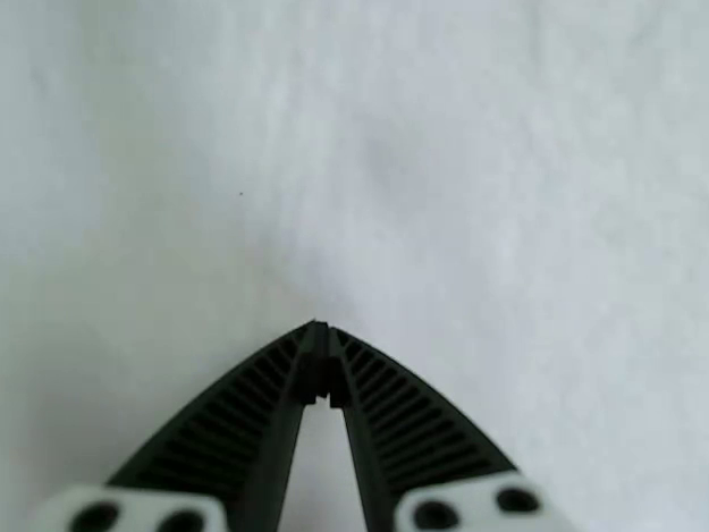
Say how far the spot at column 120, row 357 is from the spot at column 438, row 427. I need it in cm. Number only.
10.6
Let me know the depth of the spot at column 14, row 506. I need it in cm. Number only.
16.6
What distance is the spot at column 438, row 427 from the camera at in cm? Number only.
9.4
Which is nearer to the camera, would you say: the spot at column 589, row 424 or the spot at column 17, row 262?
spot at column 589, row 424
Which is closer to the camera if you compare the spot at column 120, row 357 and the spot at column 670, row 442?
spot at column 670, row 442
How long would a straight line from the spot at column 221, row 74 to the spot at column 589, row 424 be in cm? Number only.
13.6
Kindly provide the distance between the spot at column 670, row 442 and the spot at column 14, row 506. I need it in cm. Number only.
19.6
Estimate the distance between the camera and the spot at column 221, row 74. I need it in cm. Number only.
14.5
